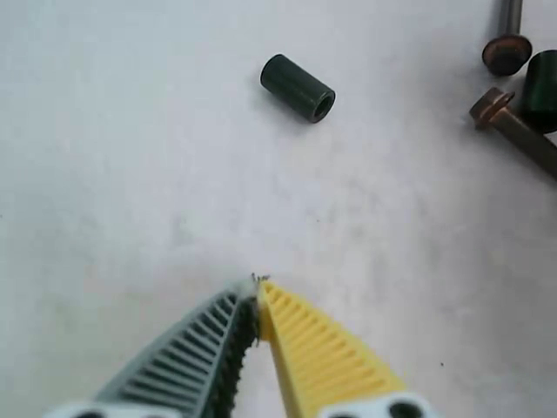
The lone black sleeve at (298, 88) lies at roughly 0.190 m from the camera.
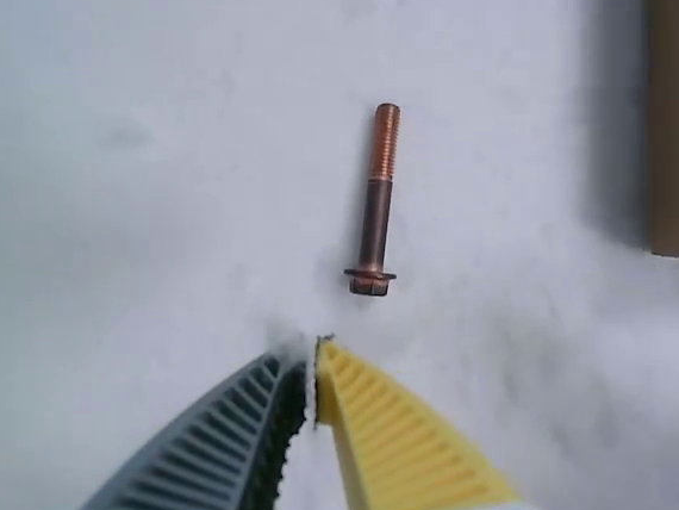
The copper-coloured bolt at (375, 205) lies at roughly 0.210 m from the camera.
